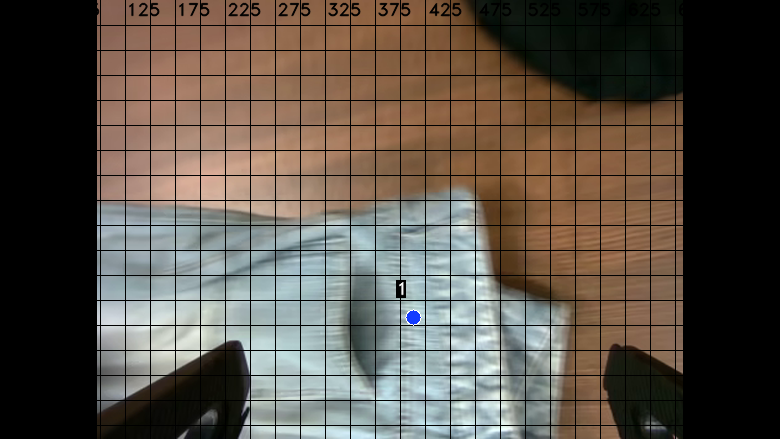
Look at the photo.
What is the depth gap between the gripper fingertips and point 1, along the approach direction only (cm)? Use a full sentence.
In the pointing direction, the distance still to close between the jaws and point 1 is 14 cm.
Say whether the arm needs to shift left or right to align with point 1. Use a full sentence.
Horizontally, point 1 is offset from the gripper to the left.
